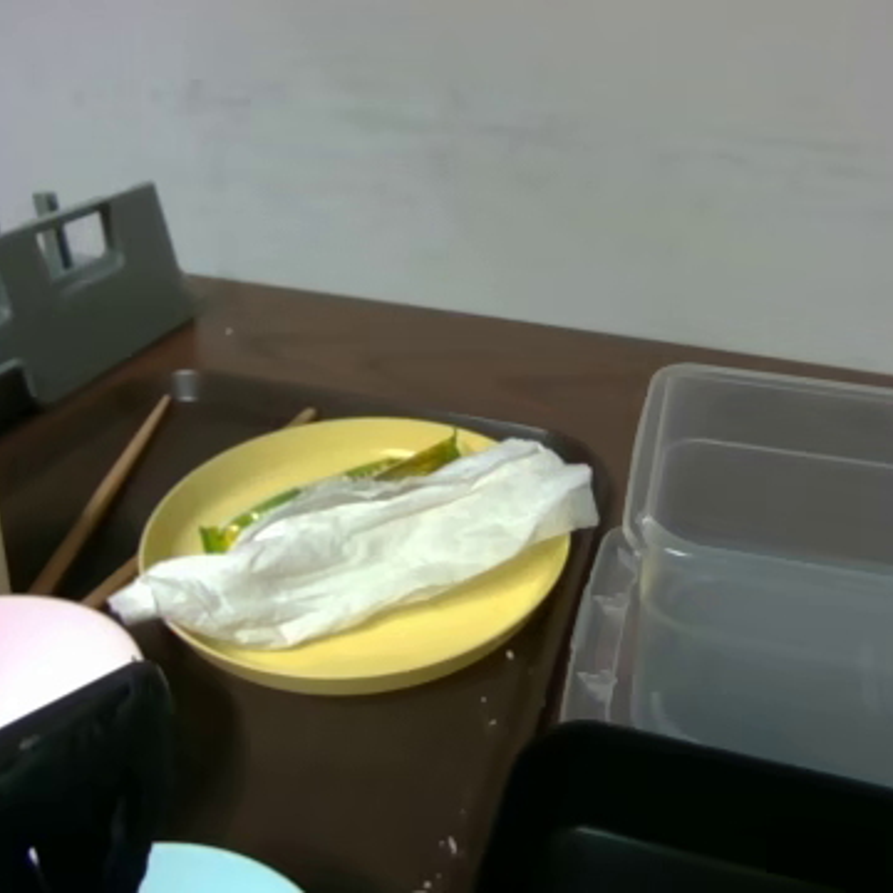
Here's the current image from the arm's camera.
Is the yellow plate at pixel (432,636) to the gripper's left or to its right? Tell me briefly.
Left, judging by the image.

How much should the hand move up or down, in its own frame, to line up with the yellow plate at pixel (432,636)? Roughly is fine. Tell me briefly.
Shift 14cm down.

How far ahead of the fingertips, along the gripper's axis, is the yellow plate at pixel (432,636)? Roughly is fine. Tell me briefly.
The yellow plate at pixel (432,636) is 19cm ahead.

